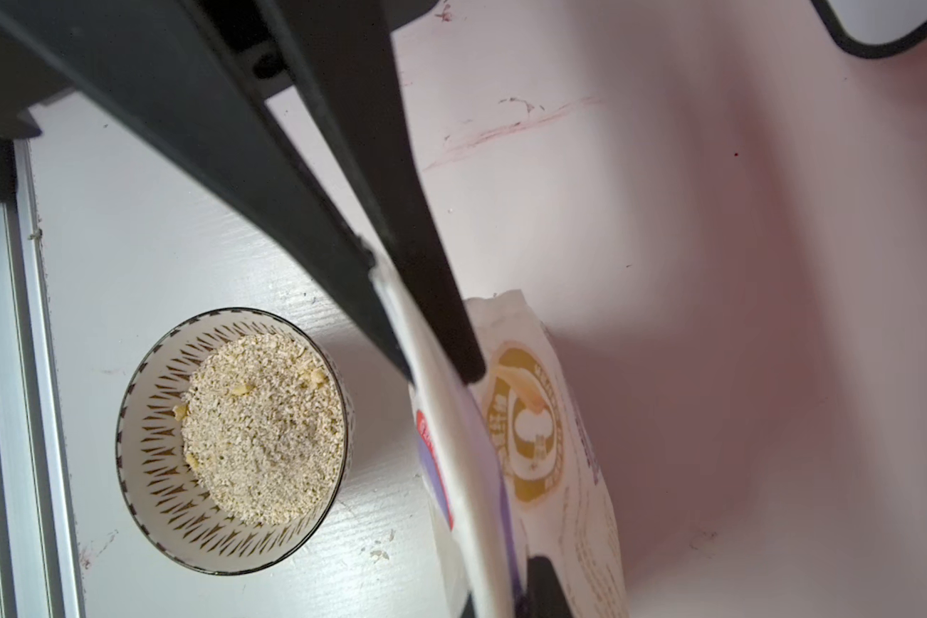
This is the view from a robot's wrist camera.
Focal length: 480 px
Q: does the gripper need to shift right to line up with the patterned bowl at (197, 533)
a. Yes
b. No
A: b
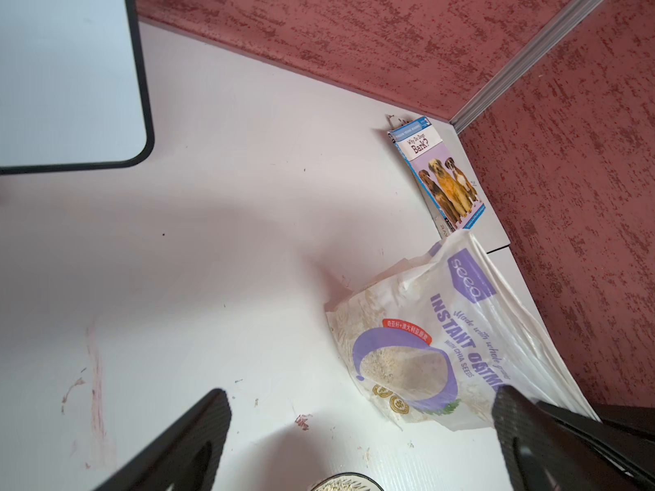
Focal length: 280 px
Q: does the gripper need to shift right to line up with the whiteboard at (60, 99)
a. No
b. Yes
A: a
